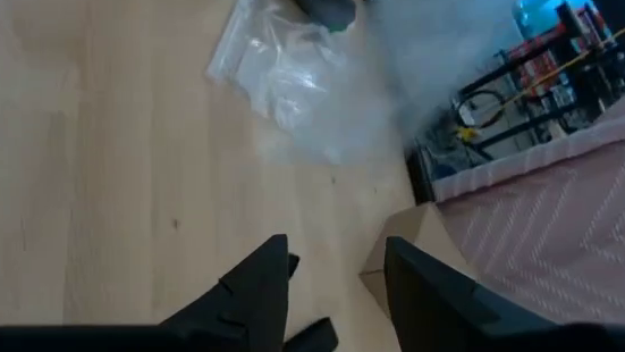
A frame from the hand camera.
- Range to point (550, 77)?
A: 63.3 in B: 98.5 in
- B
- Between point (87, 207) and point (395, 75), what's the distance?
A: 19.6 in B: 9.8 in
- A
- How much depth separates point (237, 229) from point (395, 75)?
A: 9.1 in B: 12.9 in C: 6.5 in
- B
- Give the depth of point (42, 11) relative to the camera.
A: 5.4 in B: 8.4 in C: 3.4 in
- B
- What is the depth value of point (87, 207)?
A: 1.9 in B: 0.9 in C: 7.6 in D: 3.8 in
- C
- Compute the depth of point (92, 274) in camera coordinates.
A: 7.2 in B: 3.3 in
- A
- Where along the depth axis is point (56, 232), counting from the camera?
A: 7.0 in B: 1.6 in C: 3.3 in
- A
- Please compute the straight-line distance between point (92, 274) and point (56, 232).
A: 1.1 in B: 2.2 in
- A
